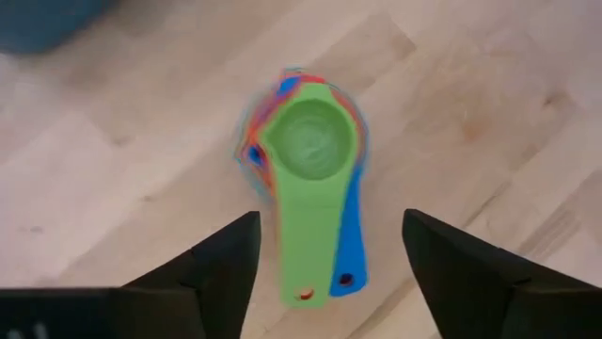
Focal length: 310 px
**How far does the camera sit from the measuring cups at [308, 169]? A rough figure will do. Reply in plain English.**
Along the camera's viewing axis, the measuring cups at [308, 169] is 18 centimetres out.

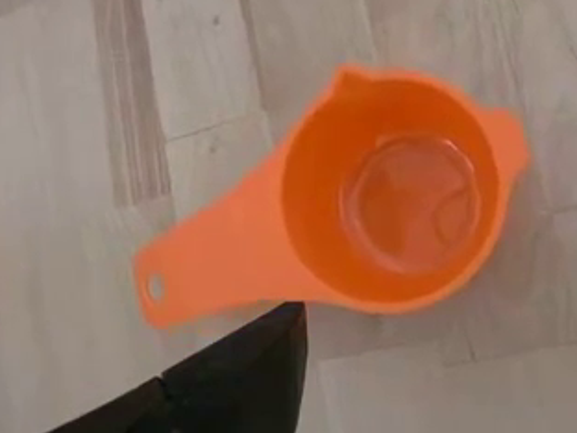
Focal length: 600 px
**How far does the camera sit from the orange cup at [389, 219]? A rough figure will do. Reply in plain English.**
Along the camera's viewing axis, the orange cup at [389, 219] is 21 centimetres out.

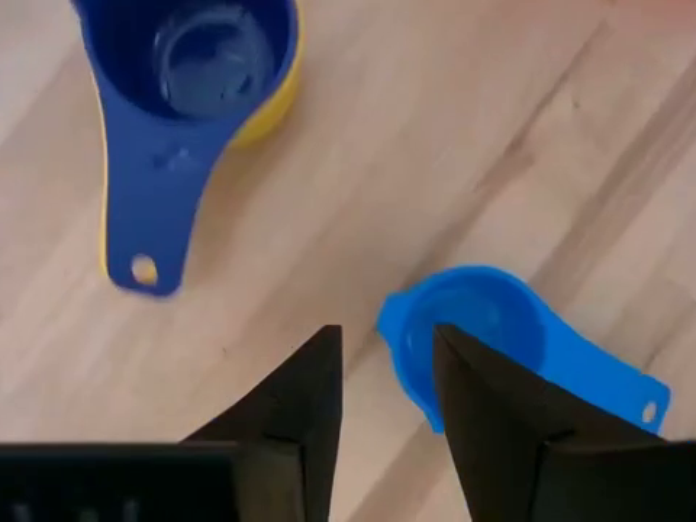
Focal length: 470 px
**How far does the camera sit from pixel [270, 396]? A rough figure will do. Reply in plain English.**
Along the camera's viewing axis, pixel [270, 396] is 7 centimetres out.

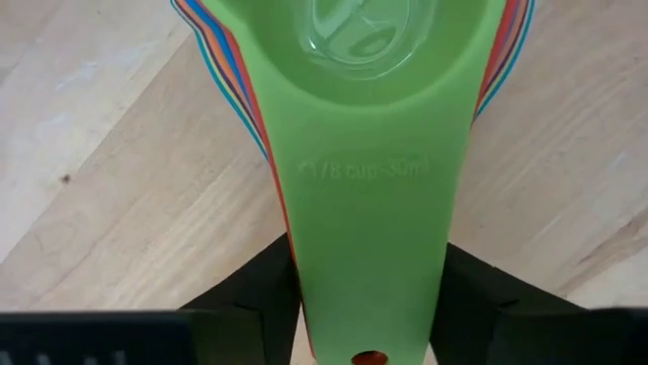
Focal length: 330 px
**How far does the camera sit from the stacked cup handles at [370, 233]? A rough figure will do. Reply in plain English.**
Along the camera's viewing axis, the stacked cup handles at [370, 233] is 7 centimetres out.

